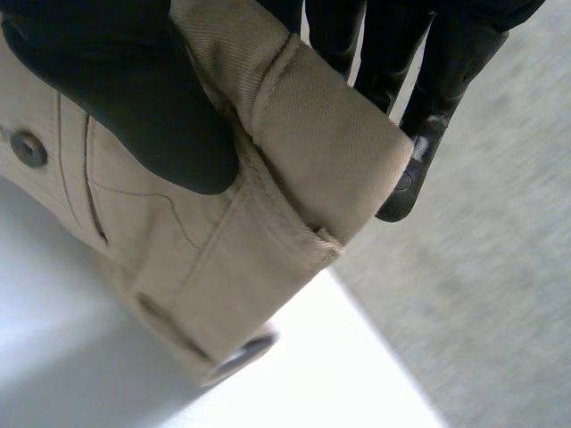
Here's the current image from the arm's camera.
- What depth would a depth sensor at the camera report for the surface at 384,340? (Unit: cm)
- Around 64.8 cm.
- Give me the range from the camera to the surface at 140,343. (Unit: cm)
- Around 36.6 cm.
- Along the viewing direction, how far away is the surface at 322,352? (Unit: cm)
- Around 51.6 cm.
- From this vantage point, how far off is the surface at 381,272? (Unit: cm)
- Around 64.3 cm.
